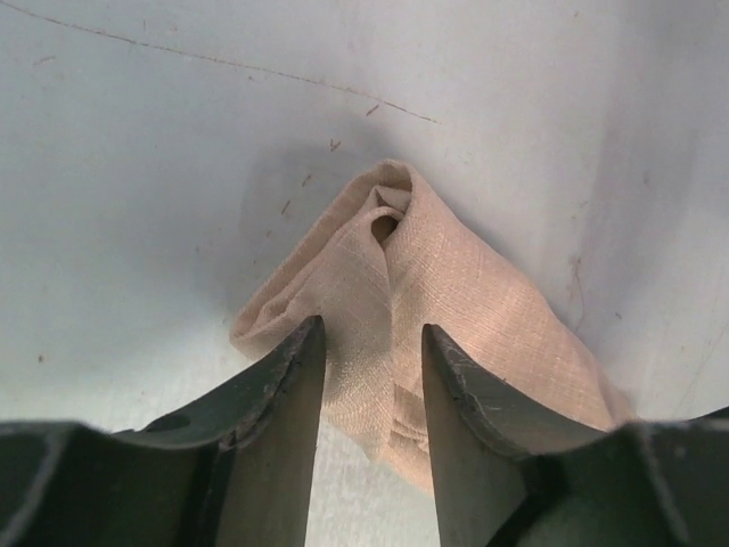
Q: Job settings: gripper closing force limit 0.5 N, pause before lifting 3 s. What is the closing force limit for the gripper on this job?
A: The gripper closing force limit is 0.5 N.
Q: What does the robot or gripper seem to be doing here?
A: It seems to be reaching to grasp or handle a crumpled, folded piece of fabric.
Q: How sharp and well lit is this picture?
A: Slightly soft, with fairly even light
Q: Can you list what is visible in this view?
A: A peach-beige piece of fabric, a pale scuffed surface and two dark gripper fingers are in view.
Q: Depth reading at the spot at column 189, row 193 (cm)?
A: Roughly 14.3 centimetres from the viewpoint.
Q: Depth of the spot at column 40, row 279 from the viewer (cm)?
A: Estimated at 12.8 centimetres.
Q: What's the 3D distance the cloth at column 459, row 296 to the spot at column 412, row 320 (cm)?
A: Looks like 2.0 centimetres.
